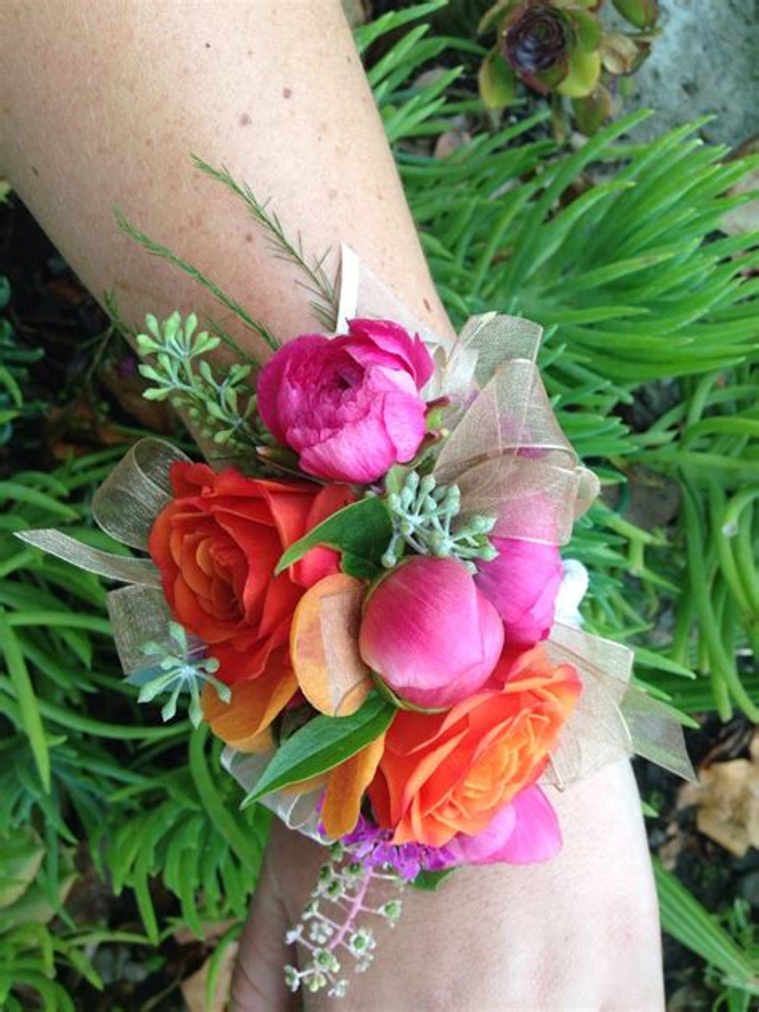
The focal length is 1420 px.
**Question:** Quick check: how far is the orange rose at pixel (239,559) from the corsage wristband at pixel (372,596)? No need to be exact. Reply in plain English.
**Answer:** ~3cm

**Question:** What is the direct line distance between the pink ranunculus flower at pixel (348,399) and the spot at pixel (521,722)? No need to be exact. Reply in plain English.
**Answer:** The distance is about 7cm.

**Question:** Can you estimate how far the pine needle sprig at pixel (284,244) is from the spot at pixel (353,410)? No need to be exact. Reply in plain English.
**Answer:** ~7cm

